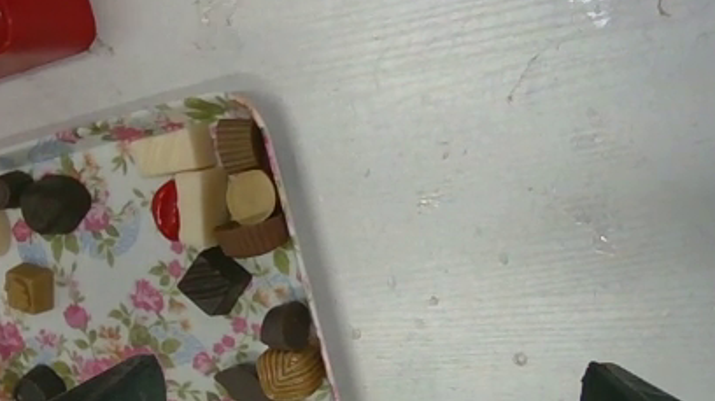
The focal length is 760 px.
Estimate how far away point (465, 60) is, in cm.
31.3
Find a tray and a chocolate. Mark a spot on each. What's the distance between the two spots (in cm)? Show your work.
Tray: at (125, 314), depth ≈ 40.0 cm
Chocolate: at (212, 282), depth ≈ 36.1 cm
Gap across the image ≈ 5.8 cm
Depth gap = 40.0 - 36.1 = 3.9 cm
Distance = √(gap across the image² + depth gap²) = √(5.8² + 3.9²) = 7.0 cm
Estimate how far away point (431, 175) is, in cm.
33.1
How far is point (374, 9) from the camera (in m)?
0.319
